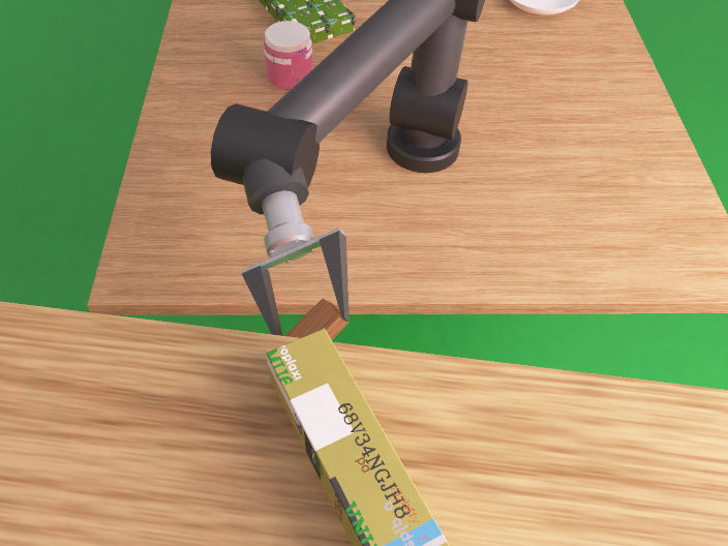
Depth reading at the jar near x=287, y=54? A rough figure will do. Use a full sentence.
The camera's distance to the jar near x=287, y=54 comes out to 47 inches.

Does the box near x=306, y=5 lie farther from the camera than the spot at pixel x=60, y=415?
yes

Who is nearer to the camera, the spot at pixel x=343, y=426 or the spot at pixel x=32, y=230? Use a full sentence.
In the depth comparison of the spot at pixel x=343, y=426 and the spot at pixel x=32, y=230, the closer one is the spot at pixel x=343, y=426.

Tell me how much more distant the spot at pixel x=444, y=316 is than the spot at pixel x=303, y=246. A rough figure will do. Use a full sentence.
Relative to the camera, the spot at pixel x=444, y=316 is deeper than the spot at pixel x=303, y=246 by 51 inches.

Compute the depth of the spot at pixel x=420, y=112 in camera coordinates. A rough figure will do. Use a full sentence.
The camera's distance to the spot at pixel x=420, y=112 comes out to 42 inches.

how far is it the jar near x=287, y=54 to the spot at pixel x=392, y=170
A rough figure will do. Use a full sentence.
Going straight from the jar near x=287, y=54 to the spot at pixel x=392, y=170 covers 12 inches.

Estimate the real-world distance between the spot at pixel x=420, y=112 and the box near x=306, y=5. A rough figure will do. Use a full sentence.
The Euclidean distance from the spot at pixel x=420, y=112 to the box near x=306, y=5 measures 19 inches.

